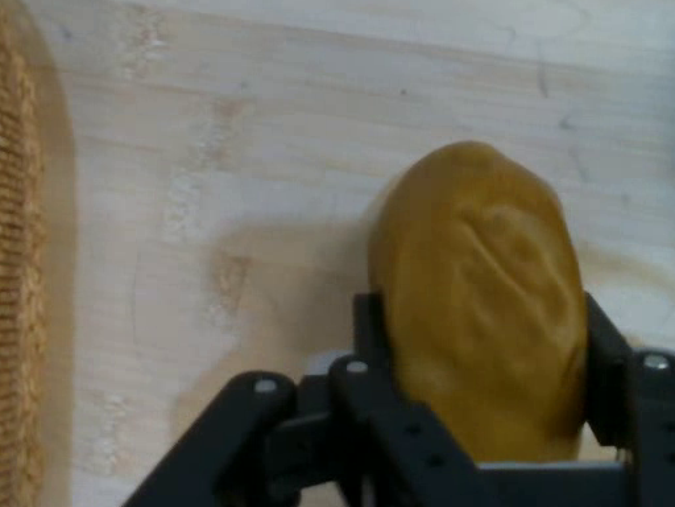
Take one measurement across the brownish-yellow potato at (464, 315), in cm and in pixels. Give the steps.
True size ≈ 4.0 cm
Edge pixels: (391, 339), (581, 279)
Size in the image = √((581 − 391)² + (339 − 279)²) = 199 px
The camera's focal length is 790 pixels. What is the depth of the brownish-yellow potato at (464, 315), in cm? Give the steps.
Depth = focal length × true size ÷ size in the image = 790 × 4.0 ÷ 199 = 15.9 cm
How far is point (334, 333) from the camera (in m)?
0.23
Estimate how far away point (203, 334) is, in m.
0.23
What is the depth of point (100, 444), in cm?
23.1
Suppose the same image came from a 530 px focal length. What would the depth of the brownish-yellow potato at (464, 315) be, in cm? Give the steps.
Depth = focal length × true size ÷ size in the image = 530 × 4.0 ÷ 199 = 10.7 cm
